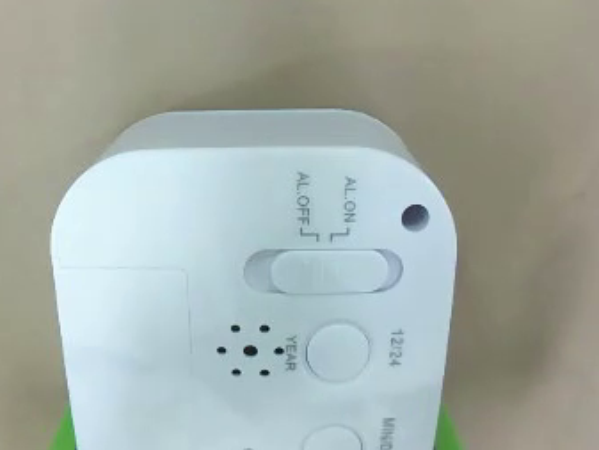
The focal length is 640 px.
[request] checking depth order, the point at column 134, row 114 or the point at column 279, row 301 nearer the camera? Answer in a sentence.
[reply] Between the point at column 134, row 114 and the point at column 279, row 301, the one that comes first in depth is the point at column 279, row 301.
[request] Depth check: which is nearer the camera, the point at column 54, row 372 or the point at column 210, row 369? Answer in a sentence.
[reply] Between the point at column 54, row 372 and the point at column 210, row 369, the lens is nearest to the point at column 210, row 369.
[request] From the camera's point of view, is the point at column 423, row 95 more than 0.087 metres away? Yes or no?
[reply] Yes.
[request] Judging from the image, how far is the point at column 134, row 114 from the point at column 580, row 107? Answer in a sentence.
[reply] The 3D distance between the point at column 134, row 114 and the point at column 580, row 107 comes to 0.108 metres.
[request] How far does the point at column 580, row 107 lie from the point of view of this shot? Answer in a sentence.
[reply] The range from the camera to the point at column 580, row 107 is 0.147 metres.
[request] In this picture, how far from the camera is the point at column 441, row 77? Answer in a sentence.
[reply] From the viewpoint of this photo, the point at column 441, row 77 is 0.145 metres away.
